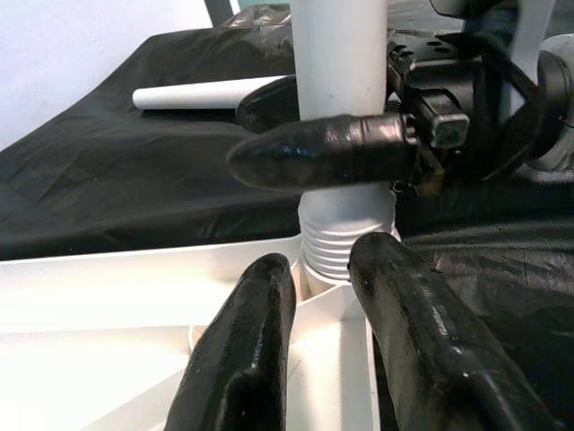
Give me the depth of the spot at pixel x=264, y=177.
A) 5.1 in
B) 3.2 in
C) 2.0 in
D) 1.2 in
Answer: A) 5.1 in
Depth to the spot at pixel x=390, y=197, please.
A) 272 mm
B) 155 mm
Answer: B) 155 mm
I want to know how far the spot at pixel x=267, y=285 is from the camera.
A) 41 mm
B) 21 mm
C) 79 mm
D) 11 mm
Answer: C) 79 mm
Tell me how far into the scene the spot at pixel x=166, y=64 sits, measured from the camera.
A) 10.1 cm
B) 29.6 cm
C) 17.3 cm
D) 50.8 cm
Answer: D) 50.8 cm
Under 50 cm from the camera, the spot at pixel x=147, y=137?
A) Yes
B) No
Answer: A) Yes
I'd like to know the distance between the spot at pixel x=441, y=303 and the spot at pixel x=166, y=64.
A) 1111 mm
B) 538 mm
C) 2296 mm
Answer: B) 538 mm
